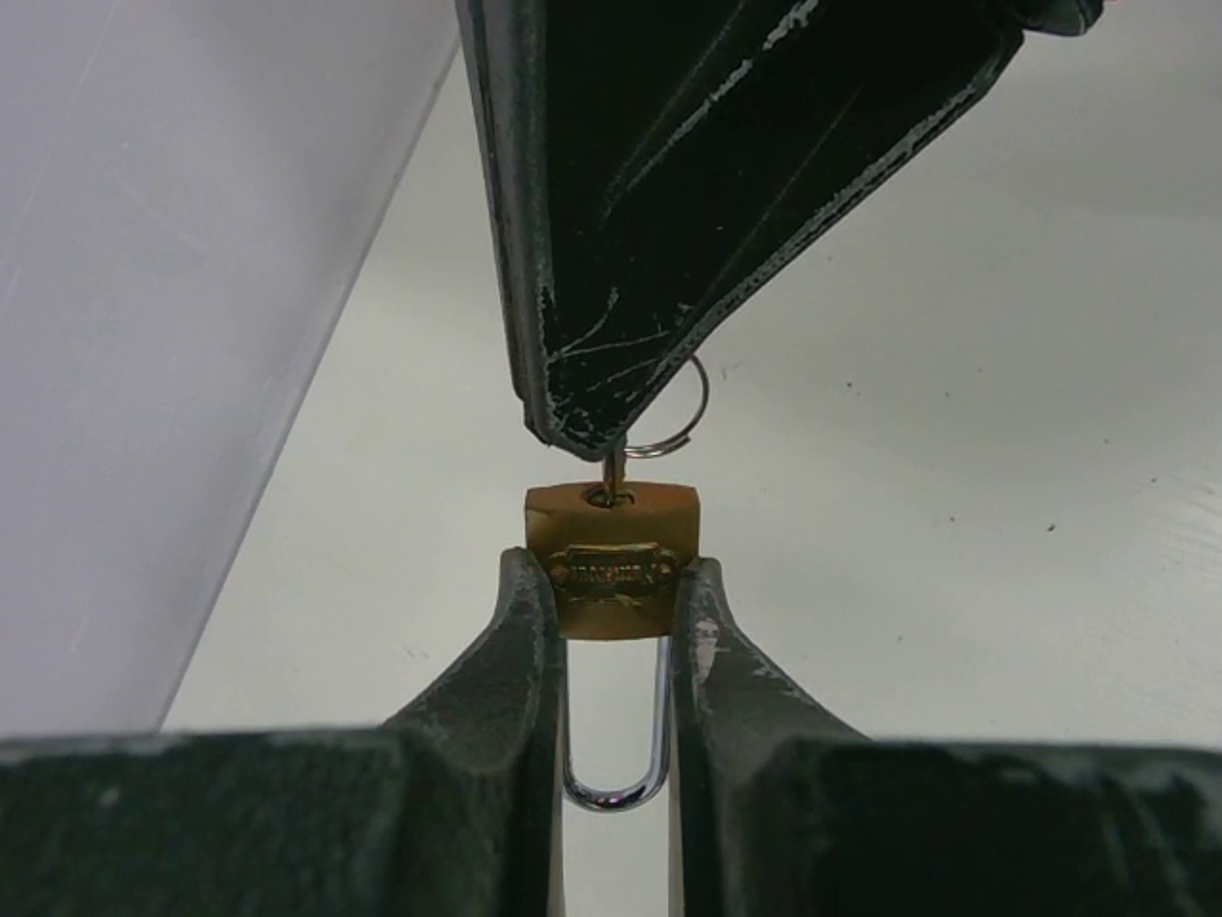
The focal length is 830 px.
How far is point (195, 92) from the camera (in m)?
0.622
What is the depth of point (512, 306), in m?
0.113
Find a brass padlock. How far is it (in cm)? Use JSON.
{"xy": [610, 530], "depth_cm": 13.7}
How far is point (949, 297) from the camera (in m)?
0.461
